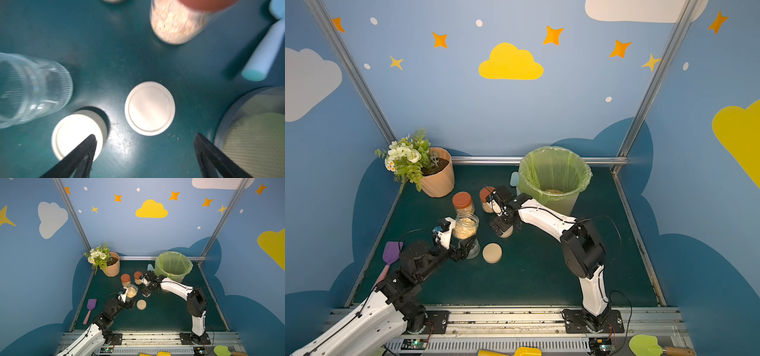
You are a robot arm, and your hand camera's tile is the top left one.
Looking at the gripper, is the beige lid seen at 149,108 off to its left or its right?
To bring the tool in line with the beige lid seen at 149,108, nudge it right.
how far till the fingertips are even with the beige lid seen at 149,108
Answer in inches.
The beige lid seen at 149,108 lies ahead of the gripper tips, along the gripper axis, by 2.6 in.
